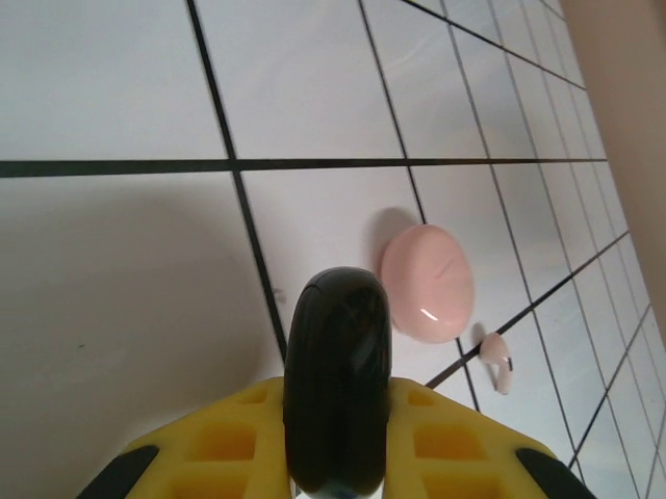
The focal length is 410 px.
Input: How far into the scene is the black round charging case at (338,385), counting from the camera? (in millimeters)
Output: 72
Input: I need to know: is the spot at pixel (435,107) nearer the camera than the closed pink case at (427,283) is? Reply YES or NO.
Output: NO.
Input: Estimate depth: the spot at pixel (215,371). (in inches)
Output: 4.4
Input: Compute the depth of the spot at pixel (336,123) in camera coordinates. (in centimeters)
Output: 17.0
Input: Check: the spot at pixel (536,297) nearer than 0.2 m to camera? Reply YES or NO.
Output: NO.
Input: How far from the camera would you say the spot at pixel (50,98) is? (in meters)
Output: 0.098
